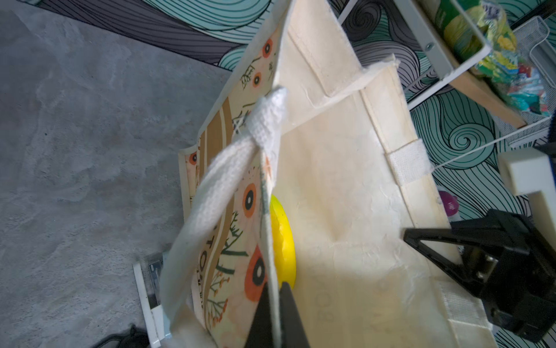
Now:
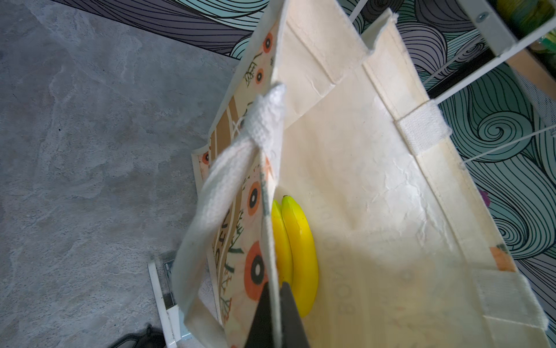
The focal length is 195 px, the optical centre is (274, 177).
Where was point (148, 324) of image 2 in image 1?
[132, 325]
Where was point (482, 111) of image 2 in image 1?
[452, 123]
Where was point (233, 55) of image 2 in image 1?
[221, 65]
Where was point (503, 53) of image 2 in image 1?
[444, 78]
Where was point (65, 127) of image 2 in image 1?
[51, 131]
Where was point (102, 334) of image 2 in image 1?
[84, 335]
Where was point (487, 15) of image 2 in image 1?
[433, 45]
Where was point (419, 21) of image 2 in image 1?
[393, 40]
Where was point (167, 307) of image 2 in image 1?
[151, 307]
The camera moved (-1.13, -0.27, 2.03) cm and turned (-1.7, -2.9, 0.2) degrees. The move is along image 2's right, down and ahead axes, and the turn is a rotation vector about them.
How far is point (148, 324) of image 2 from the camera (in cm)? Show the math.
Same point in image 1: (132, 325)
Lens distortion: small, but non-square pixels can throw off triangulation
Depth ~ 25.4 cm
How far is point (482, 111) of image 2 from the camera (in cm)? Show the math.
Same point in image 1: (452, 123)
Lens distortion: small
With the camera's turn undone = (452, 123) rotated by (1.7, 2.9, -0.2) degrees = (473, 113)
Disparity in x = 473 - 482 = -9 px, too small to triangulate
Depth ~ 63.9 cm
